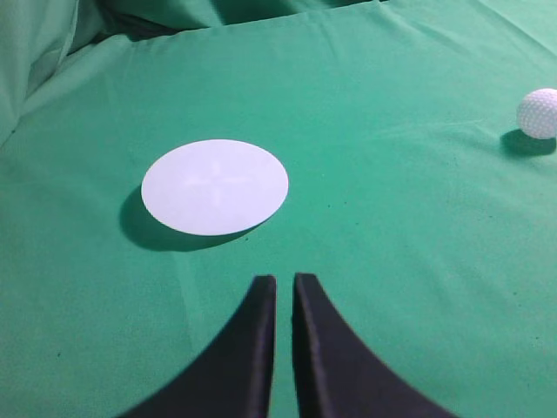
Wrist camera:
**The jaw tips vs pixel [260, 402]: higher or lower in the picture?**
Higher

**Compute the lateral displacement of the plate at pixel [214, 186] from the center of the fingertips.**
Left: 5.6cm

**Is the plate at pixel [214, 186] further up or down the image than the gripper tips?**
Up

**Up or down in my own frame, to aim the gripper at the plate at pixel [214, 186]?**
Down

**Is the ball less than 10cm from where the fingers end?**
No

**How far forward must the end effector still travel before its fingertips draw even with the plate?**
22.4cm

